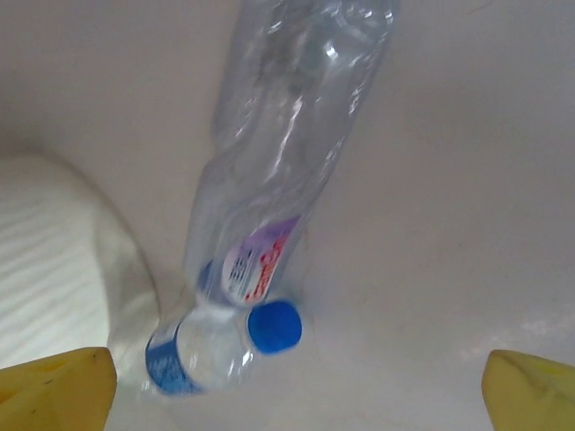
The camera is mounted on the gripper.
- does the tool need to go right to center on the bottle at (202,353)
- No
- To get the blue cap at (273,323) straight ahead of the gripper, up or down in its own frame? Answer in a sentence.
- It's down.
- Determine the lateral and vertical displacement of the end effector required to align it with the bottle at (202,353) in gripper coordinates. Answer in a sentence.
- Shift 0.060 m left and 0.101 m down.
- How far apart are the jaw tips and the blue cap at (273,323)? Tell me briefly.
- Approximately 0.127 m.
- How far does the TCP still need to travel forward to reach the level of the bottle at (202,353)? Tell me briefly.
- Around 0.108 m forward.
